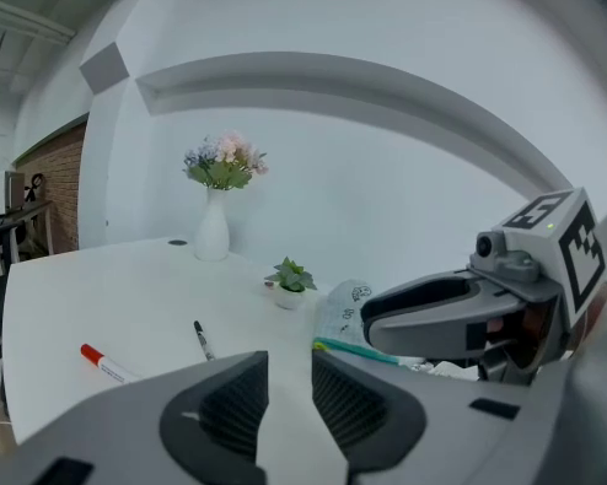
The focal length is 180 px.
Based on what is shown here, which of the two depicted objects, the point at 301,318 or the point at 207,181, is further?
the point at 207,181

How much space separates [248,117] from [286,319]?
2.592 ft

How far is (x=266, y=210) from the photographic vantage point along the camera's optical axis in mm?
738

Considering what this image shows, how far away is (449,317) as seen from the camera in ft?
0.283

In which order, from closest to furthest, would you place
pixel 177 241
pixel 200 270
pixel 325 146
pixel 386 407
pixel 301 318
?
pixel 386 407, pixel 301 318, pixel 200 270, pixel 177 241, pixel 325 146

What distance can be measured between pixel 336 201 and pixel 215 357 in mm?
634

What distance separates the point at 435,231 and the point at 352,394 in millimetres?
792

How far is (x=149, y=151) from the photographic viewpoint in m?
0.769

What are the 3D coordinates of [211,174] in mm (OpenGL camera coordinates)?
(-224, 173, -422)

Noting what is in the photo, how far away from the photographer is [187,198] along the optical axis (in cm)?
77.6

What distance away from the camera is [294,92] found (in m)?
0.654

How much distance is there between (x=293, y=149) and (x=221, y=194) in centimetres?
36.6

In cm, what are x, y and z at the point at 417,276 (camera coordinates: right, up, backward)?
(46.7, -13.2, -69.3)

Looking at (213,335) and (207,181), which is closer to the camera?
(213,335)

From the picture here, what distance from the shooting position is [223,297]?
1.078 ft

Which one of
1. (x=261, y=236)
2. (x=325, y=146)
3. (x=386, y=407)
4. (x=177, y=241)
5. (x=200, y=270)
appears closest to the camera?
(x=386, y=407)

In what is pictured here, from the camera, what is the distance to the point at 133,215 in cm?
78.0

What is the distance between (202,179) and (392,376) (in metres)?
0.531

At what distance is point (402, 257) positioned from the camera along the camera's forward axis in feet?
2.269

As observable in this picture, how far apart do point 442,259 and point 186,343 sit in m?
0.871

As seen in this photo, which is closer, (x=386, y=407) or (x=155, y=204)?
(x=386, y=407)

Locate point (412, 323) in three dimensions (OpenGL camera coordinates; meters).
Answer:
(0.064, -0.046, -0.094)

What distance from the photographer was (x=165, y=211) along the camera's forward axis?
80.3 cm
